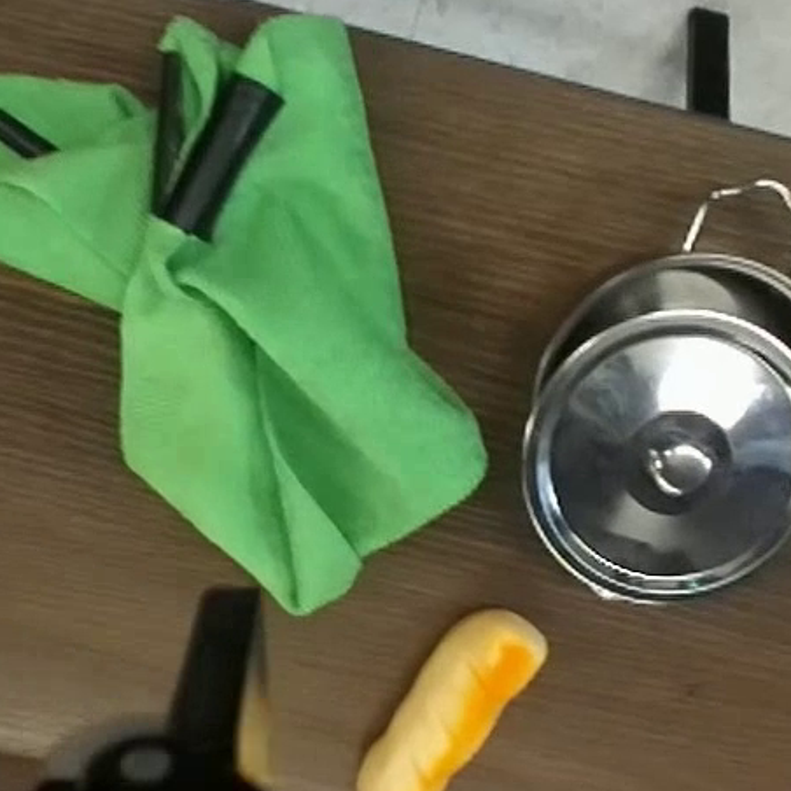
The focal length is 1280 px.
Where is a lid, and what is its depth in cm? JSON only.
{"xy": [676, 429], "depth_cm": 40.9}
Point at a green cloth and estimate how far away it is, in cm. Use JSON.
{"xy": [296, 433], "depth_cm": 42.1}
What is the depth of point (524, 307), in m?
0.431
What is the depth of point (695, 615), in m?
0.465
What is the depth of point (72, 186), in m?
0.398
